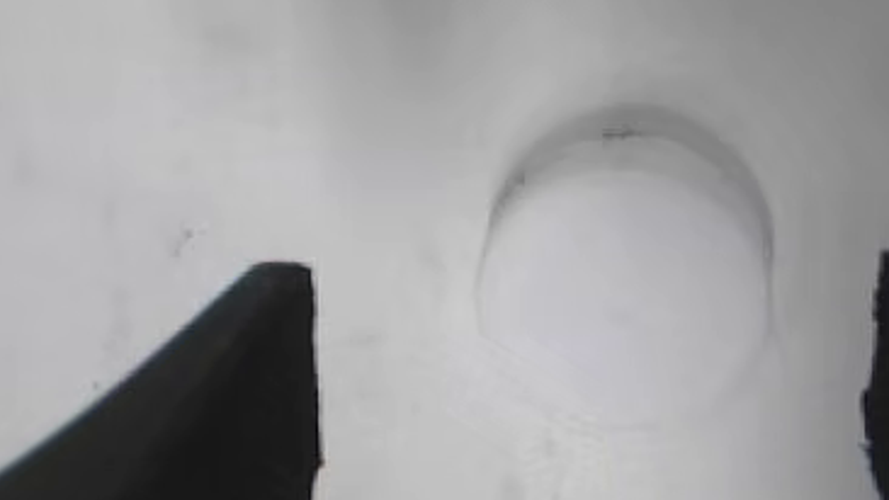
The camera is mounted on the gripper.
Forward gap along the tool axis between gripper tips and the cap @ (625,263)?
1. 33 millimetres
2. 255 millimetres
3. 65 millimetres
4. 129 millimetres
1.
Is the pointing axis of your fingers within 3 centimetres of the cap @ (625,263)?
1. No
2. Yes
2.
